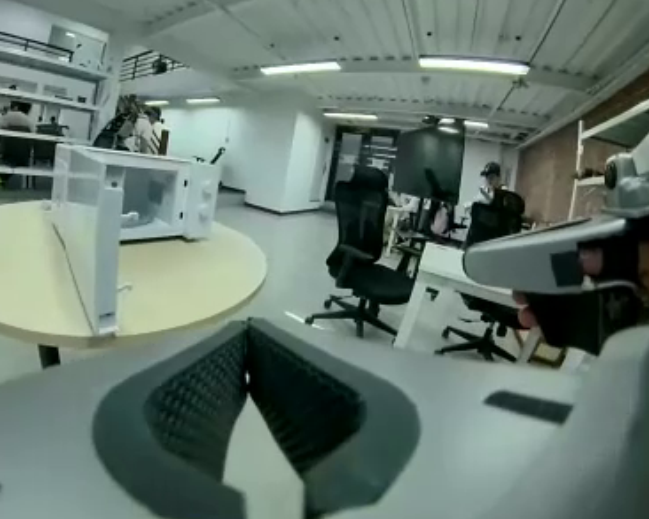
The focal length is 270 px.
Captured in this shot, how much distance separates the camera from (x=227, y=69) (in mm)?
3918

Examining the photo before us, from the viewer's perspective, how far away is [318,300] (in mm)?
2453

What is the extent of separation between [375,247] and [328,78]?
3925 millimetres

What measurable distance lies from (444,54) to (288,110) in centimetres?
319.8

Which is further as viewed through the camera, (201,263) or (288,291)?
(288,291)

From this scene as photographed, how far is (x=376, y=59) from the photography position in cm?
343.9

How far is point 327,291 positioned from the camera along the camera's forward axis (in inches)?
104.75

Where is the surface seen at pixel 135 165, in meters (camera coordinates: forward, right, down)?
(0.538, -0.477, -0.225)

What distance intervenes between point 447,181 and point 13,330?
2753mm

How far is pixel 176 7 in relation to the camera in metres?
1.937

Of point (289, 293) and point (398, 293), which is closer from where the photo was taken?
point (398, 293)

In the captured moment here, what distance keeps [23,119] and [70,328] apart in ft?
12.119

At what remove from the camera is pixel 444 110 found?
5.042 m

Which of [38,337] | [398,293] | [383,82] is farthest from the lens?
[383,82]

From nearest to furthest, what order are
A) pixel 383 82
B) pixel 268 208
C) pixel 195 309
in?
pixel 195 309 → pixel 383 82 → pixel 268 208

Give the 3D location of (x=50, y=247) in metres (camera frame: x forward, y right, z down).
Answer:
(0.450, -0.662, 0.014)

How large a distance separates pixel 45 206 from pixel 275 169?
5.074 metres

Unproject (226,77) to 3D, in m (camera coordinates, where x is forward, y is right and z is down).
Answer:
(3.953, -1.697, -3.375)

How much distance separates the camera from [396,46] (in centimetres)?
298.1

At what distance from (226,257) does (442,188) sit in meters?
2.262

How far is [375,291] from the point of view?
1.659m

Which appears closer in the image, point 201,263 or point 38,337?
point 38,337

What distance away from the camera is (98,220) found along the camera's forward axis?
24.6 cm
